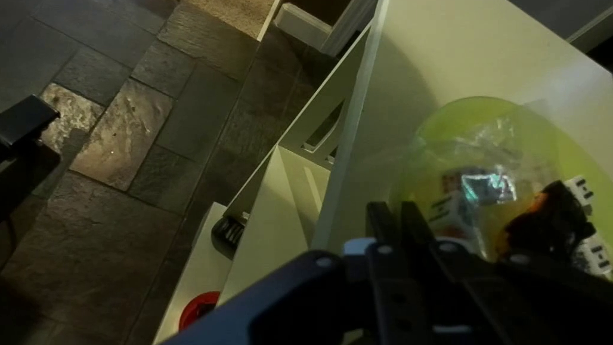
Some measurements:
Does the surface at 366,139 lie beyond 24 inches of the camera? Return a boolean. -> False
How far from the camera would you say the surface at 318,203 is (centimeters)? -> Around 62.9 centimeters.
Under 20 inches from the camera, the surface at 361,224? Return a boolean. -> True
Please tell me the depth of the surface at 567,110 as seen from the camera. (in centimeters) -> Close to 36.7 centimeters.
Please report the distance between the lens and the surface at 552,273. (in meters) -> Depth: 0.113 meters.
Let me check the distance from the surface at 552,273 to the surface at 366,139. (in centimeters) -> My estimate is 15.1 centimeters.
